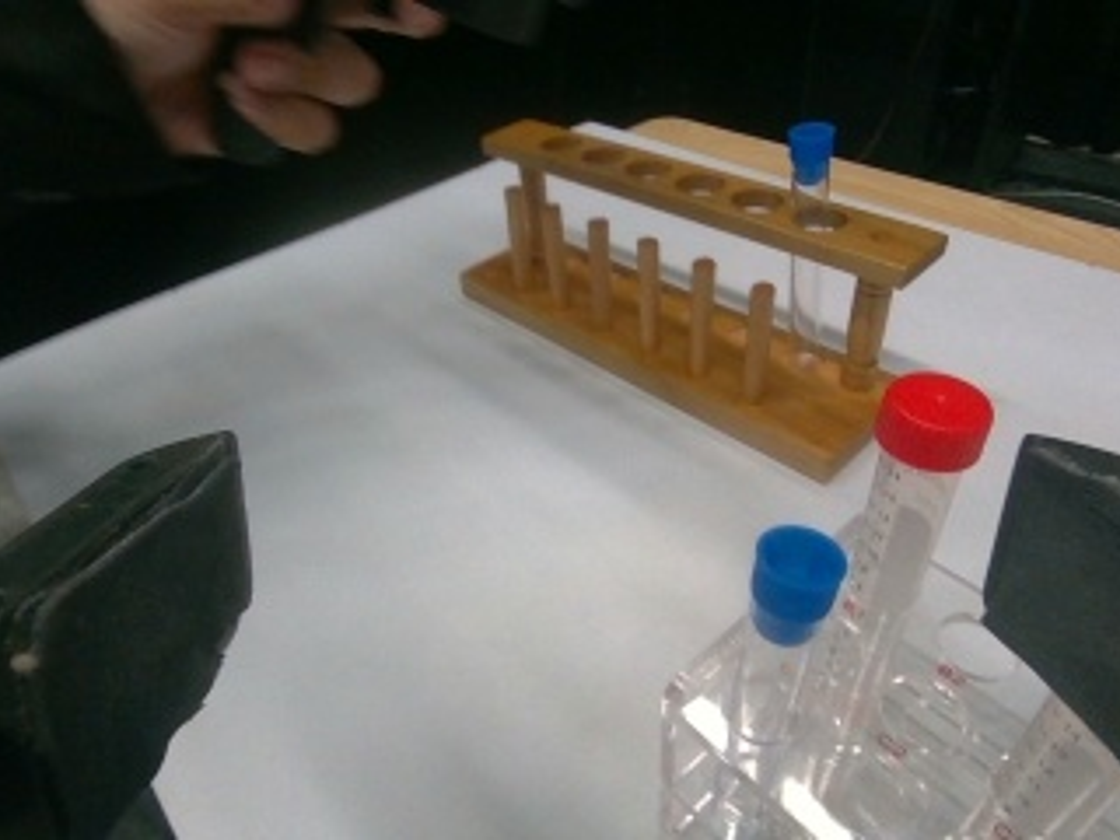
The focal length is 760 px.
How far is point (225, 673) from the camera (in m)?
0.268
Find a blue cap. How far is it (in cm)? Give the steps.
Position in the image: (799, 572)
Endpoints: (799, 526), (799, 642)
Size in the image = 642 - 526 = 116 px
Actual size: about 2.2 cm
Depth = focal length * actual size / size in the image = 760 * 2.2 / 116 = 14.4 cm
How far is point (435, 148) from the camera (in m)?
1.424
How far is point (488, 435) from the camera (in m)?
0.356
